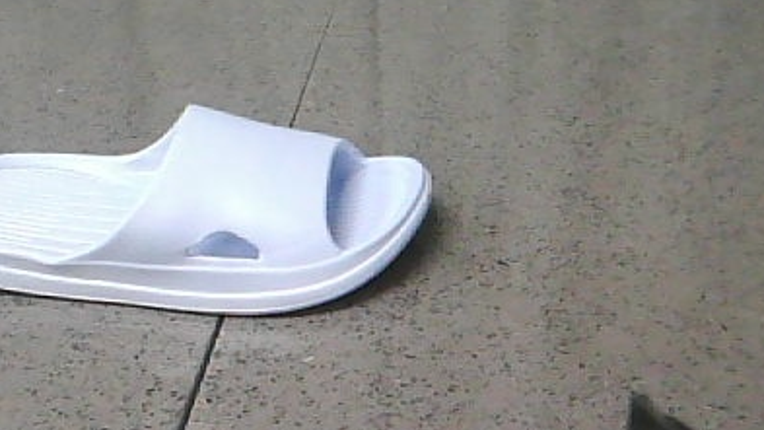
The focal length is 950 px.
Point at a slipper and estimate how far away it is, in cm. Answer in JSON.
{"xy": [238, 216], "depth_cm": 41.5}
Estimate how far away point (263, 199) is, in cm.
42.0
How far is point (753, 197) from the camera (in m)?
0.488
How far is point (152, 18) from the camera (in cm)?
70.4
